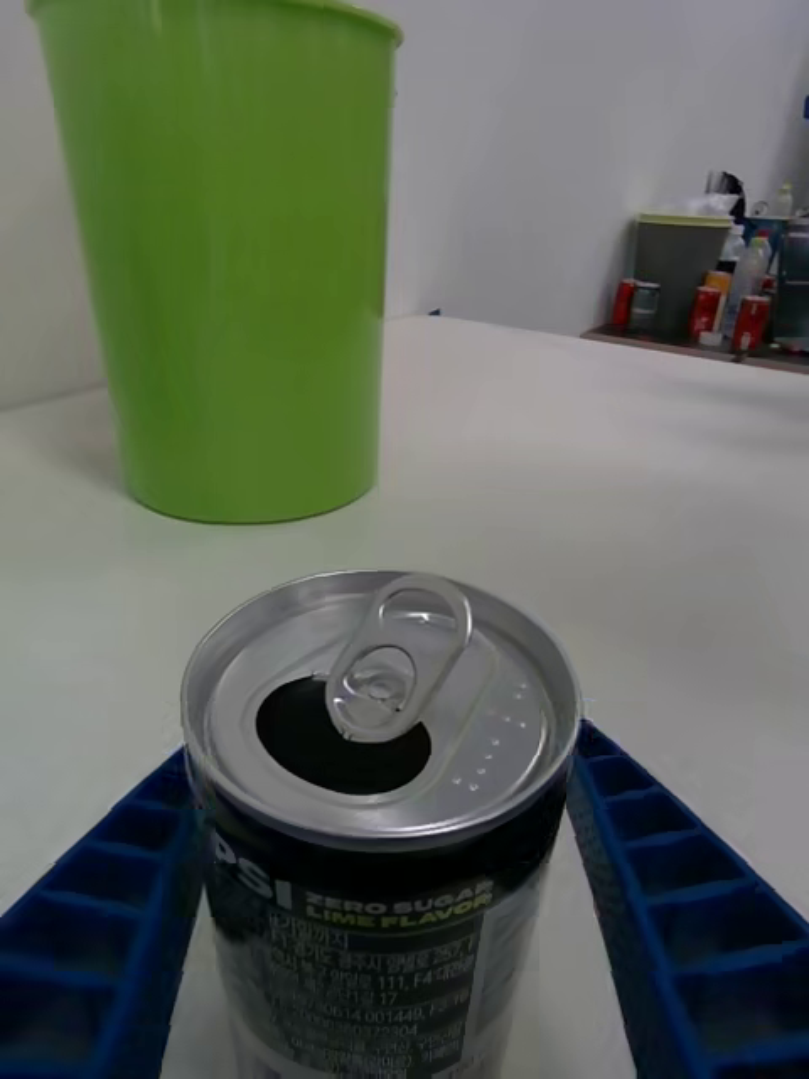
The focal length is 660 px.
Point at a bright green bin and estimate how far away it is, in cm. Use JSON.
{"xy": [231, 204], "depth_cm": 27.5}
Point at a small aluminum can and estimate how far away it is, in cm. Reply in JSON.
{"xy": [707, 300], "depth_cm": 141.4}
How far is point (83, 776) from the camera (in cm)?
20.0
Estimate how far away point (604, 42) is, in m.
1.055
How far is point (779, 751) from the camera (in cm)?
21.5
